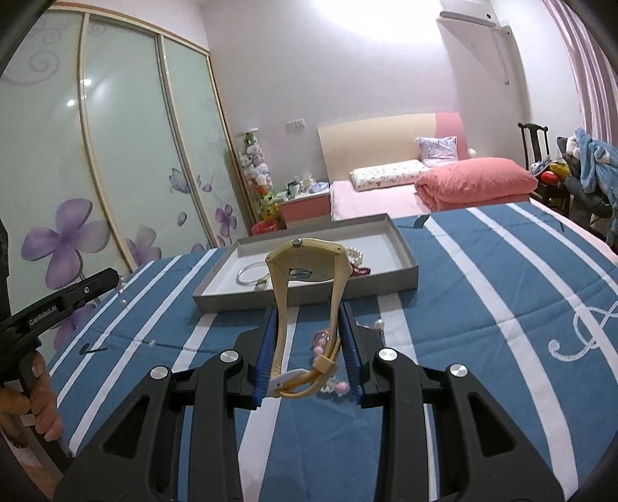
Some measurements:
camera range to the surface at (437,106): 1.804 m
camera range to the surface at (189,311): 0.358 m
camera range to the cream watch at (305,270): 0.136 m
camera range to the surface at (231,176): 2.155 m
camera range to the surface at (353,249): 0.398 m
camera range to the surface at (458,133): 1.809 m
